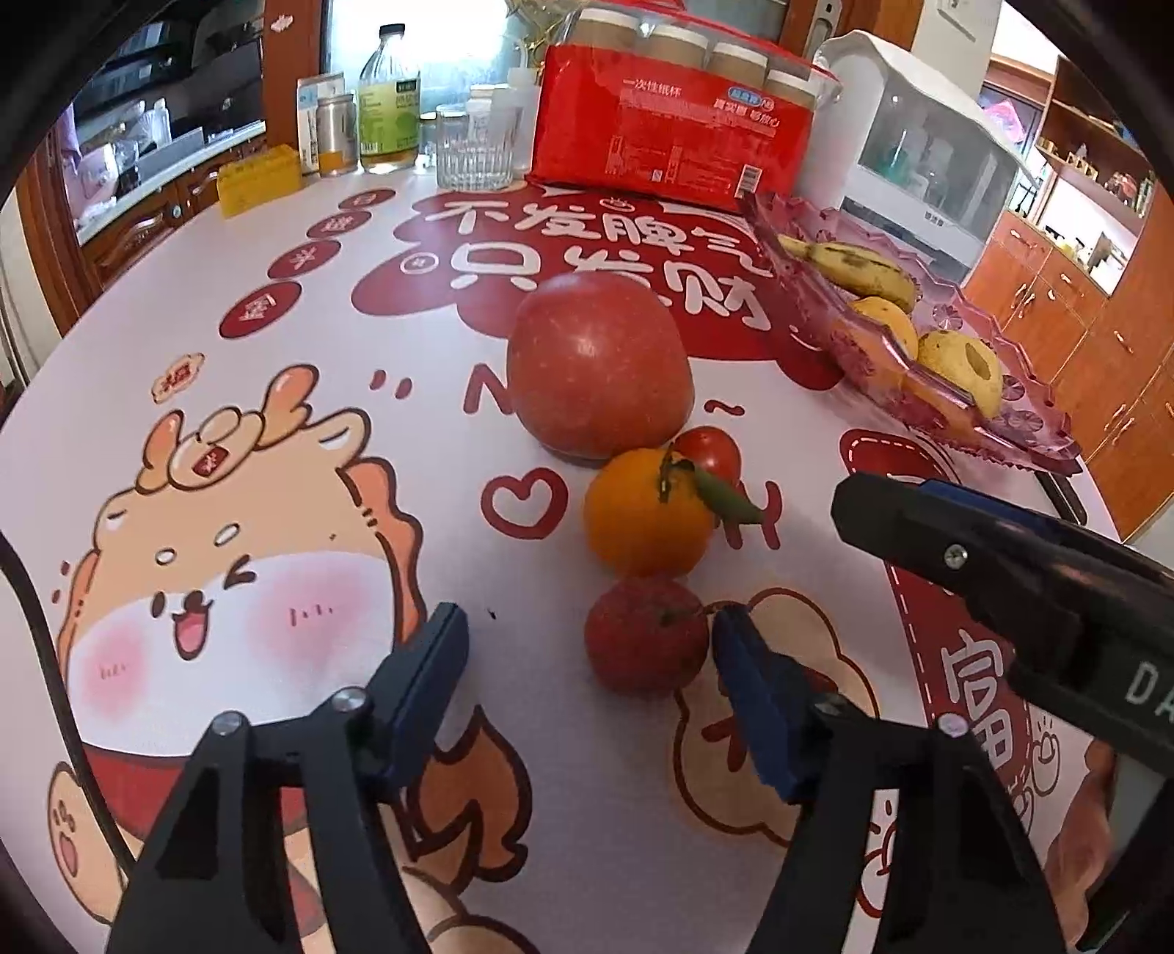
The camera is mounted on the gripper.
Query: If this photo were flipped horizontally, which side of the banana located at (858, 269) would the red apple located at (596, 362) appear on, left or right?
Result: right
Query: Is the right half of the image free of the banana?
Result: no
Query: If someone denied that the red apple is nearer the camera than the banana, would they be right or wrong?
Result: wrong
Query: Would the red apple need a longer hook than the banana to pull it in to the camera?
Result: no
